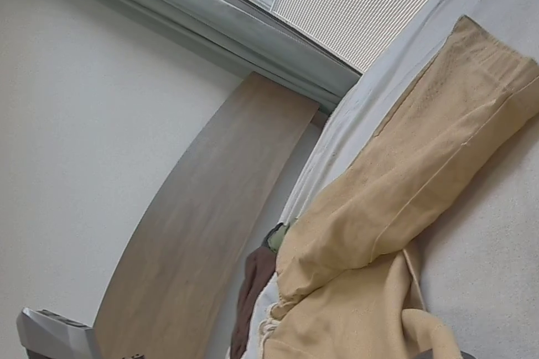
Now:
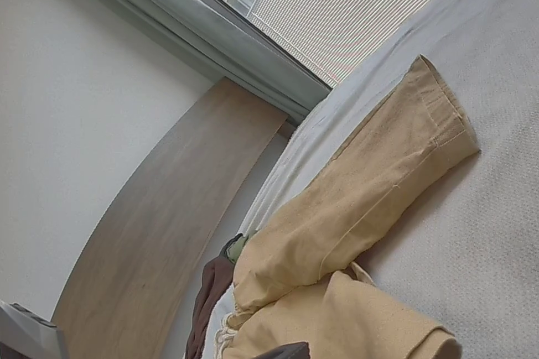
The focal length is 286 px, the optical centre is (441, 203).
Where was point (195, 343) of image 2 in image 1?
[239, 335]
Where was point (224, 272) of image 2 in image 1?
[267, 262]
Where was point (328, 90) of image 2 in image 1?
[359, 75]
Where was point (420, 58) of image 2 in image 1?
[463, 18]
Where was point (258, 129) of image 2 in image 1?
[292, 120]
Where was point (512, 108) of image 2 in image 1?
out of view
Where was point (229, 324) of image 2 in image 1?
[273, 315]
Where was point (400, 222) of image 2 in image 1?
[468, 187]
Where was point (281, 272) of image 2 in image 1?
[328, 255]
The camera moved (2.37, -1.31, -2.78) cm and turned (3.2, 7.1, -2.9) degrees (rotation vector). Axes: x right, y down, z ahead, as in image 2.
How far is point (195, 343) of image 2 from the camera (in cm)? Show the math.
In image 1: (239, 335)
Lens distortion: too large to triangulate
Depth: about 41.8 cm
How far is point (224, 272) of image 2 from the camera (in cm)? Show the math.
In image 1: (267, 262)
Lens distortion: too large to triangulate
Depth: about 49.5 cm
